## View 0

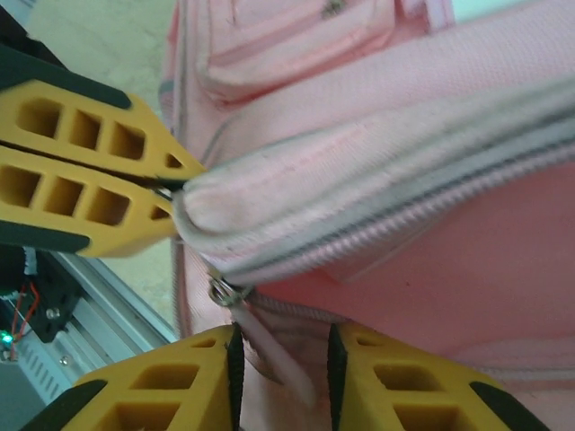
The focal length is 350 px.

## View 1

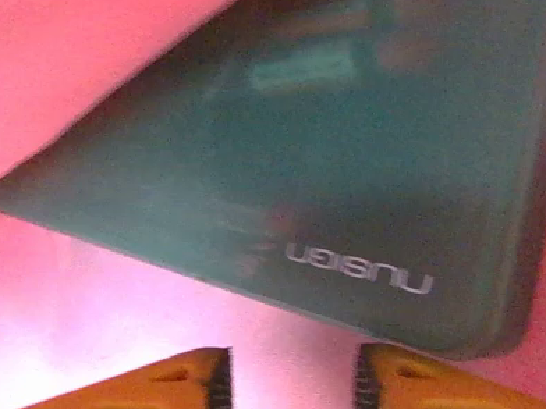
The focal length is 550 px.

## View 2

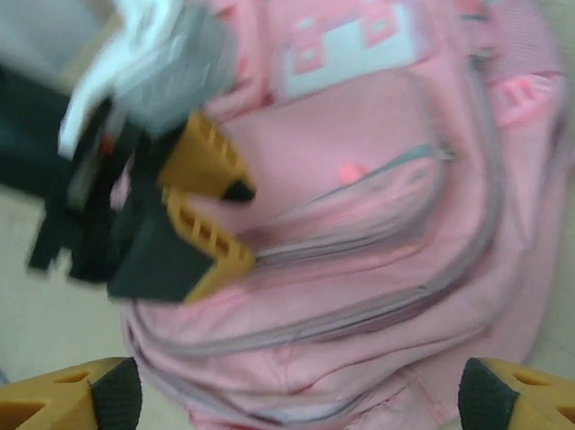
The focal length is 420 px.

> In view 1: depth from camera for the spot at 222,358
roughly 3.4 inches
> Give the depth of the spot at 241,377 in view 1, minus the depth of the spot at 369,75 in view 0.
-1.1 inches
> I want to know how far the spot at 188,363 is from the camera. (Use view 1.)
roughly 3.3 inches
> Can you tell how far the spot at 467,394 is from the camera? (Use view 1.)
roughly 2.9 inches
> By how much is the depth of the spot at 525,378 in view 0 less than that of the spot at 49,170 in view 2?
1.9 inches
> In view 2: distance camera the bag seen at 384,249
roughly 9.2 inches
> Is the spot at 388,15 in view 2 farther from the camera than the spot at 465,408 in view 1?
yes
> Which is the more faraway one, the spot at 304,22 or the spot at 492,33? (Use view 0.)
the spot at 304,22
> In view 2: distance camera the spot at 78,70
roughly 24.5 inches
